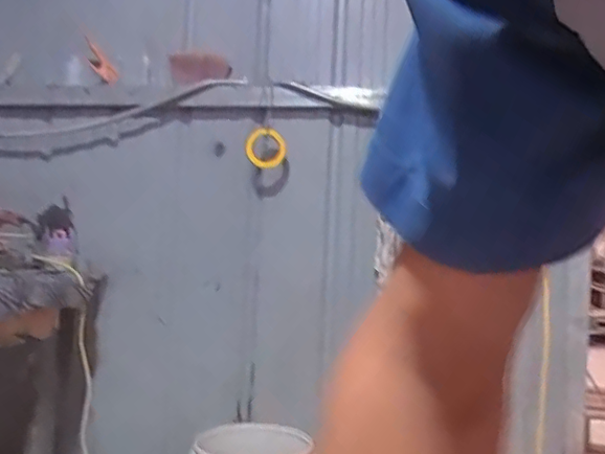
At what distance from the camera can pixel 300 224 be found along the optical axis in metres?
1.907

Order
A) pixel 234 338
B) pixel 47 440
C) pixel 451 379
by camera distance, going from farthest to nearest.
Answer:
pixel 234 338, pixel 47 440, pixel 451 379

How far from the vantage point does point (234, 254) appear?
194.5 cm

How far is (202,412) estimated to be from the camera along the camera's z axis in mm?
2071

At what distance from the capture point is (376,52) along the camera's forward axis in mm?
1728

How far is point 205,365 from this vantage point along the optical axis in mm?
2053

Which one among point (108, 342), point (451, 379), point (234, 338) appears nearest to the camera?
point (451, 379)

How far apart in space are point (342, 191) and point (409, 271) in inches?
57.86

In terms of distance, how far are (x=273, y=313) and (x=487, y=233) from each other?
1603mm

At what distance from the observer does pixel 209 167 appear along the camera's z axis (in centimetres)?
183.4

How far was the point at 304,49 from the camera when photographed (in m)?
1.776

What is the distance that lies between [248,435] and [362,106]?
1.008 metres

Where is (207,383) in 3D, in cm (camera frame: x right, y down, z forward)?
(-32.3, 53.4, 207.2)

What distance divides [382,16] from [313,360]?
1039 millimetres

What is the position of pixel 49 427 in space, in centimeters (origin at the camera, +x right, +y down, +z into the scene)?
(-69.9, 55.4, 167.7)

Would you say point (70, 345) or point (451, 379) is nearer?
point (451, 379)

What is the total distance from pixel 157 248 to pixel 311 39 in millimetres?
787

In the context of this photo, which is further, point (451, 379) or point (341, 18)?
point (341, 18)

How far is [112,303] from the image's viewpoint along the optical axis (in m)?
1.841

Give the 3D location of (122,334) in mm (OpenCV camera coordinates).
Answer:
(-549, 328, 1857)

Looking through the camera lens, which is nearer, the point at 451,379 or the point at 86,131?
the point at 451,379

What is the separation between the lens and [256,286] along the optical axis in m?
1.786

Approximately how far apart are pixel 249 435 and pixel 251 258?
1.684 ft
